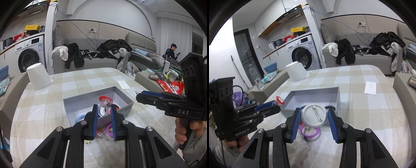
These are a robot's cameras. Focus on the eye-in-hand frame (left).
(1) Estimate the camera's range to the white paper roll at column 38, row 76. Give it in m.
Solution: 0.29
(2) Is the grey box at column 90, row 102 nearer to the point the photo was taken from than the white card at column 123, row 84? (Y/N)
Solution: Y
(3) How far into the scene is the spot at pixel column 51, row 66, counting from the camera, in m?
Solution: 1.00
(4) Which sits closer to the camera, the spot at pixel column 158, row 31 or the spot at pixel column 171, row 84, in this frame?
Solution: spot at pixel column 171, row 84
